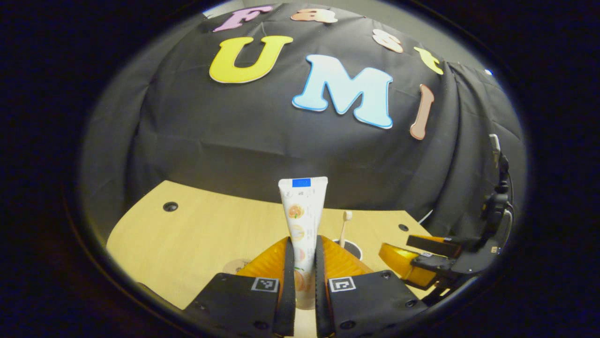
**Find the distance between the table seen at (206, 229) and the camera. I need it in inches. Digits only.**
13.2

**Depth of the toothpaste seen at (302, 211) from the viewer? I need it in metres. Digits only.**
0.100

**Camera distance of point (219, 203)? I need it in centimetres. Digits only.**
47.1

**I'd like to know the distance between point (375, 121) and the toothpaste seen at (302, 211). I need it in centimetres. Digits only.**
58.2

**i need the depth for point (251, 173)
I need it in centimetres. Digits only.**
55.4

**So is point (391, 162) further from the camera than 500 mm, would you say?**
yes

